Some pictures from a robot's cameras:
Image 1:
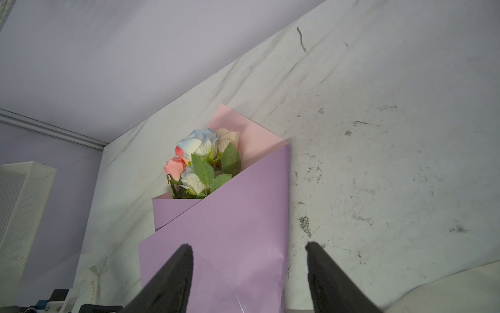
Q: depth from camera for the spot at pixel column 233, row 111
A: ~0.398 meters.
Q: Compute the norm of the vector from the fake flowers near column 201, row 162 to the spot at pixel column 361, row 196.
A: ~0.240 meters.
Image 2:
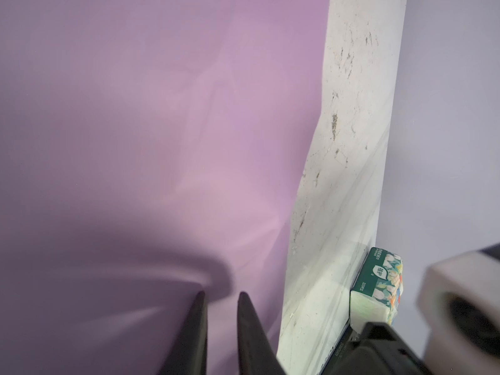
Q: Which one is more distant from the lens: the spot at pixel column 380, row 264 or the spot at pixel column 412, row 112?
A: The spot at pixel column 412, row 112.
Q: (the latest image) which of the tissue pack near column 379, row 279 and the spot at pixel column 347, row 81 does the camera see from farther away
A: The tissue pack near column 379, row 279.
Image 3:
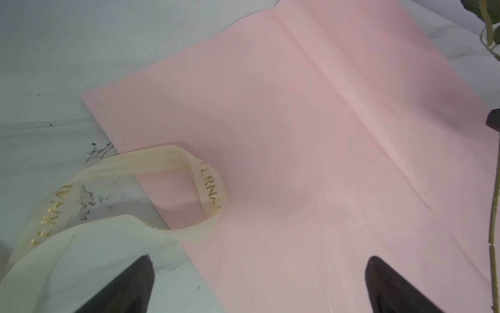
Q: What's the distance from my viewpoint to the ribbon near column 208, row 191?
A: ~0.220 meters.
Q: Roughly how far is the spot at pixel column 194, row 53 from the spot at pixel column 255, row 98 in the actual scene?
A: ~0.089 meters.
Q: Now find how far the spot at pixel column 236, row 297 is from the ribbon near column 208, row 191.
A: ~0.096 meters.
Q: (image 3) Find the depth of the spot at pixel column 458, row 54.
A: ~0.386 meters.
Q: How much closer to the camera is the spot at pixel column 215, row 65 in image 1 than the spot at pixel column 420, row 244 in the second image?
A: 0.092 meters.
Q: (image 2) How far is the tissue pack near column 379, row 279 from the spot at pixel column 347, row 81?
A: ~0.342 meters.
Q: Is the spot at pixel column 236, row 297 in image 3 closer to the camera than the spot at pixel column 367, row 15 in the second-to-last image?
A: Yes.
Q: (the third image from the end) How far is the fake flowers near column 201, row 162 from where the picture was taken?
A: ~0.296 meters.
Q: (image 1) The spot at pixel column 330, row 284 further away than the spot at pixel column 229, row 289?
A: No.
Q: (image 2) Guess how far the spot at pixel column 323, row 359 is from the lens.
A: ~0.335 meters.
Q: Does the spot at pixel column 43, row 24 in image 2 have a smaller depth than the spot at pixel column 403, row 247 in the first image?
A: Yes.
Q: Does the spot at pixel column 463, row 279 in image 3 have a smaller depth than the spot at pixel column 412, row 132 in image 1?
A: No.
